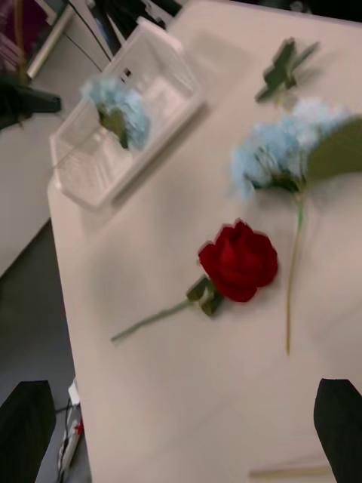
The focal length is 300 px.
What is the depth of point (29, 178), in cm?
234.6
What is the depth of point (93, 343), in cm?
54.4
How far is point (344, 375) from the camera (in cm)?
28.4
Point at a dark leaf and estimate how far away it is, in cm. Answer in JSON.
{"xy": [345, 149], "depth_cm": 30.5}
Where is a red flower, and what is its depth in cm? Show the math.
Location: (237, 262)
Edge pixels: (215, 285), (265, 235)
Span in the image = sqrt((265 - 215)^2 + (285 - 235)^2) = 71 px
Actual span ≈ 8.6 cm
Distance = focal length * actual span / span in the image = 300 * 8.6 / 71 = 36.3 cm
